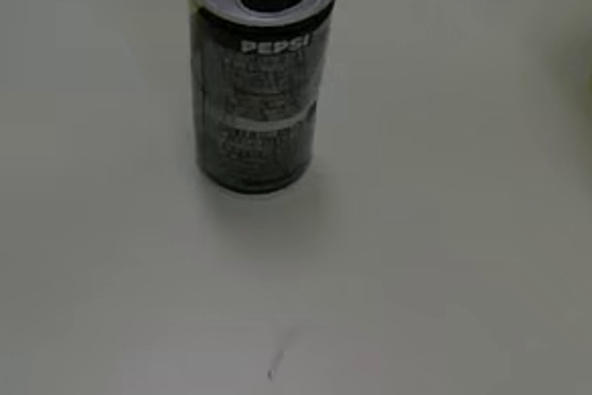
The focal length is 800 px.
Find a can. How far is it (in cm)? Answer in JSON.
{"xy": [260, 15], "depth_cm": 26.3}
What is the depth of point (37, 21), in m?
0.39
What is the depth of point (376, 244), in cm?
33.1
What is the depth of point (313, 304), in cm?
31.4
